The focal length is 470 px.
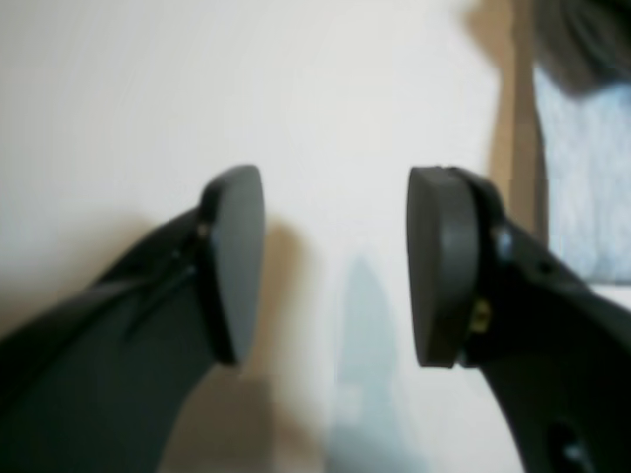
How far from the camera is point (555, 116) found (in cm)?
14.7

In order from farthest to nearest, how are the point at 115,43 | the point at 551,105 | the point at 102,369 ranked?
the point at 115,43
the point at 551,105
the point at 102,369

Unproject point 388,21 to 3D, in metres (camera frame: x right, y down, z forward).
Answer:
(0.027, -0.081, 0.173)

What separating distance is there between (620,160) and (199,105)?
155 millimetres

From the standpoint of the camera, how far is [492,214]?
0.084 m

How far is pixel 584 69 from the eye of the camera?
14.5 centimetres

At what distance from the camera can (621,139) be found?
0.143 meters

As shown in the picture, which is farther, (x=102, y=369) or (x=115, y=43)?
(x=115, y=43)

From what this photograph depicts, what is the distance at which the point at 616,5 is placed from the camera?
0.125m

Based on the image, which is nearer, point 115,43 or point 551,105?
point 551,105

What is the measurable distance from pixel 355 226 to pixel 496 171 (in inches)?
2.06

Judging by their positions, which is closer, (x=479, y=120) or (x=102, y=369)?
(x=102, y=369)

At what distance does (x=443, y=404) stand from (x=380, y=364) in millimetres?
24

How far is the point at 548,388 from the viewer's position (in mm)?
74

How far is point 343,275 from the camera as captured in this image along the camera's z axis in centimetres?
17.1

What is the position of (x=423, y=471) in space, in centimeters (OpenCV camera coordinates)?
(3.6, 7.8, 15.8)

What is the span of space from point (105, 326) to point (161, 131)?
14.4 cm

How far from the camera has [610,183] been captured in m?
0.141

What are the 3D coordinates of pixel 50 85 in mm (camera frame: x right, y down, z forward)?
(-118, -67, 216)

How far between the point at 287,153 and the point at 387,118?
0.040m

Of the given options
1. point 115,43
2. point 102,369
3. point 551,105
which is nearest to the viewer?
point 102,369

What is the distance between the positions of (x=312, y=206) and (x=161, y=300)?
0.102 metres

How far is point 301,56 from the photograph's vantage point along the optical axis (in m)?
0.182
